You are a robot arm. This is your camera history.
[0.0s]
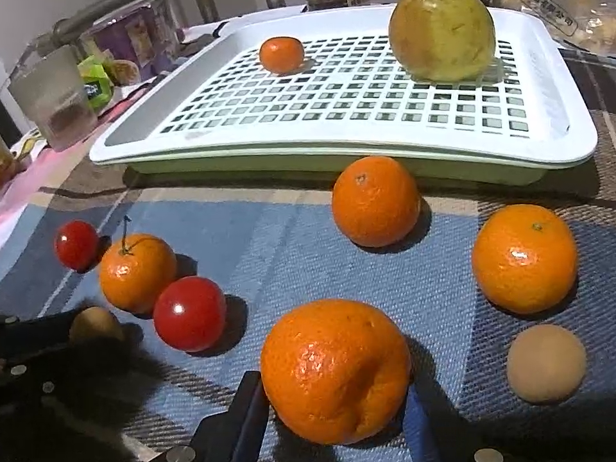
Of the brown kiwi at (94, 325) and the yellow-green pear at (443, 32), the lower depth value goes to the brown kiwi.
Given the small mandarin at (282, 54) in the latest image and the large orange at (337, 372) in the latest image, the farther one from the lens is the small mandarin.
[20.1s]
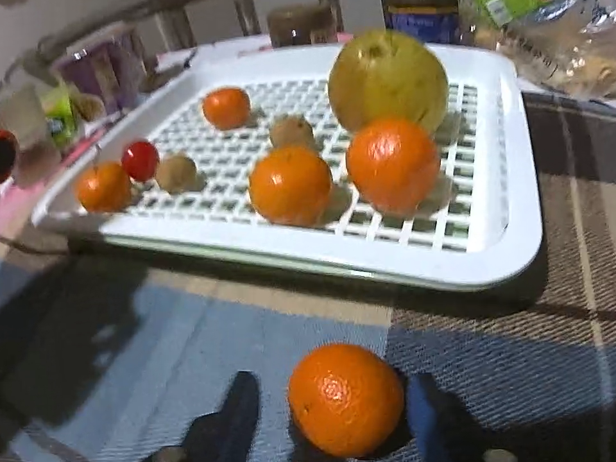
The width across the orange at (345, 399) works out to 1.5 inches.
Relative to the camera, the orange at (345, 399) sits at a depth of 4.5 inches.
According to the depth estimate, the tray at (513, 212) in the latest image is 5.8 inches from the camera.
